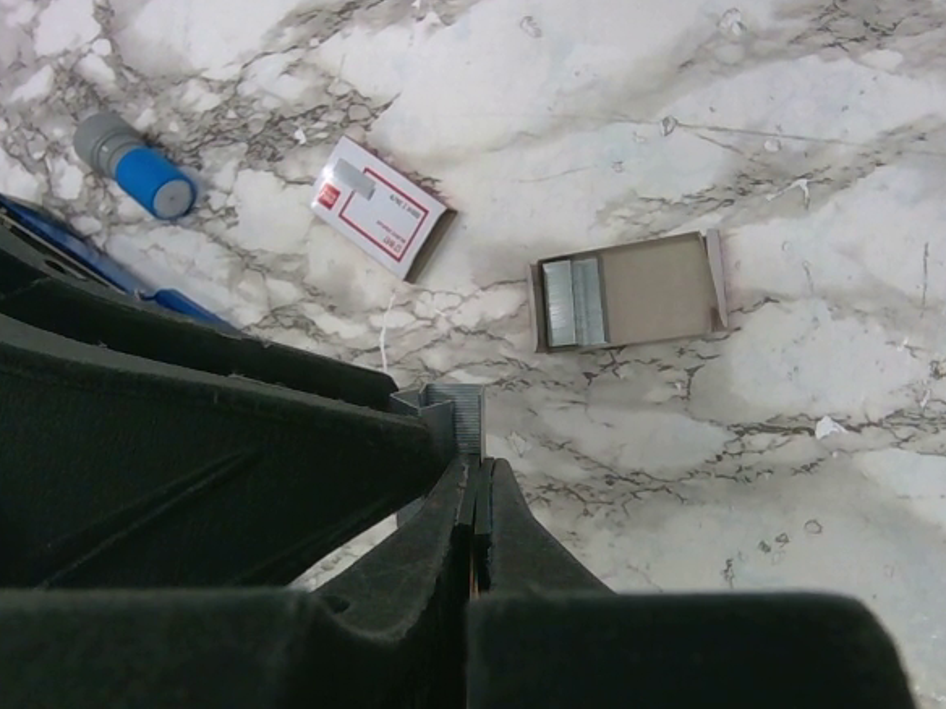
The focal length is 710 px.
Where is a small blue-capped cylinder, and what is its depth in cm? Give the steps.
Position in the image: (109, 144)
Edges: (82, 121), (185, 212)
Span in the image = sqrt((185 - 82)^2 + (212 - 121)^2) = 137 px
Real span ≈ 7.0 cm
Distance from the camera = focal length * real span / span in the image = 710 * 7.0 / 137 = 36.3 cm
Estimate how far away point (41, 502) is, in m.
0.111
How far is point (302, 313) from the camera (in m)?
0.351
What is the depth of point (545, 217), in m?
0.302
